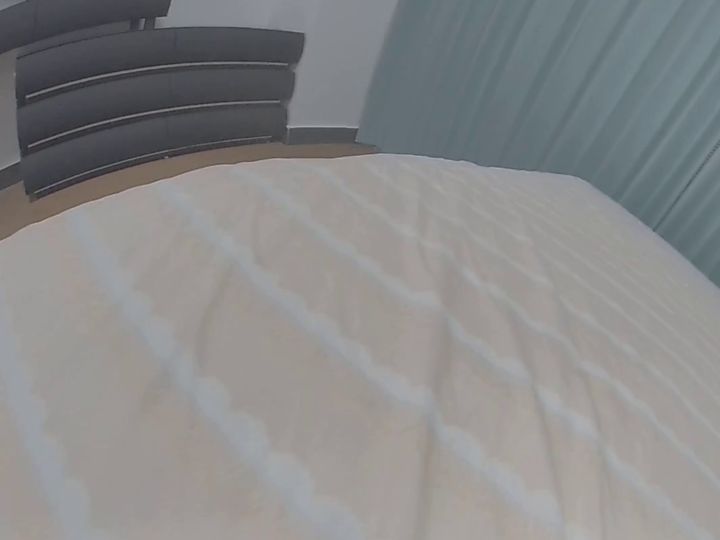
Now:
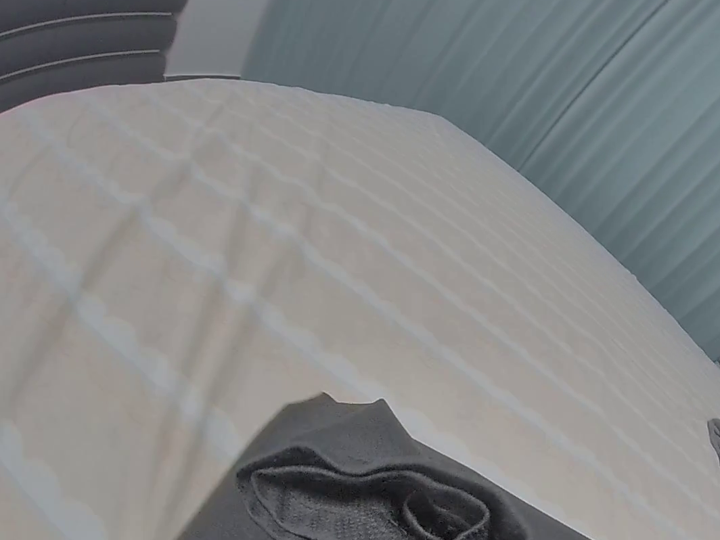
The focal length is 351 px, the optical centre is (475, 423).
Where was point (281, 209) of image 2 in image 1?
[562, 387]
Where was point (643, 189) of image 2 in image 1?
out of view
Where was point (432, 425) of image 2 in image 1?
out of view
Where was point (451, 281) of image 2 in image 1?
[704, 451]
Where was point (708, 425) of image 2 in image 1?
out of view
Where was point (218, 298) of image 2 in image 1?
out of view
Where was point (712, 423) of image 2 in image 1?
out of view
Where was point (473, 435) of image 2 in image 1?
out of view
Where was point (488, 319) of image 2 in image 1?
out of view
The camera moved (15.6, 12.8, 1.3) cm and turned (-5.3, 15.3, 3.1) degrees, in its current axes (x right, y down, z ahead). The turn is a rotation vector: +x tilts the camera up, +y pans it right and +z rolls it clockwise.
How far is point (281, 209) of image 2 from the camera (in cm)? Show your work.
Match in image 1: (562, 387)
Lens distortion: too large to triangulate
Estimated depth ≈ 24.3 cm
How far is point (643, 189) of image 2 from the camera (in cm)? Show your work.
Match in image 1: out of view, so can't triangulate
Estimated depth ≈ 118.2 cm
